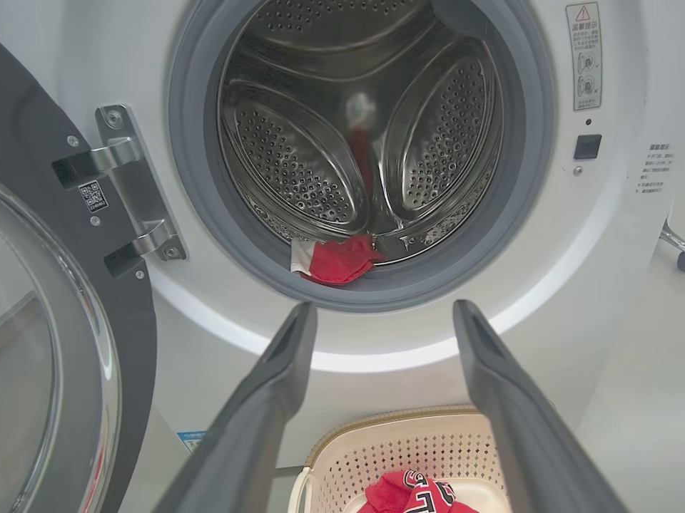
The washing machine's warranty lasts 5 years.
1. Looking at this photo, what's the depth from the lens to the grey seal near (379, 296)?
39 centimeters.
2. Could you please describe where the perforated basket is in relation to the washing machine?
The basket is in front of the washing machine, below its door opening.
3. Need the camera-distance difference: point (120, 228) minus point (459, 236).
Something like -5 centimeters.
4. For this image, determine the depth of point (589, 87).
27 centimeters from the camera.
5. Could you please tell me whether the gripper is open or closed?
It is open
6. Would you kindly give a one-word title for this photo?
Laundry
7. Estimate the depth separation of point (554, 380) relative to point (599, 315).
About 6 centimeters further away.
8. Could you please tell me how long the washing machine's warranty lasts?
5 years
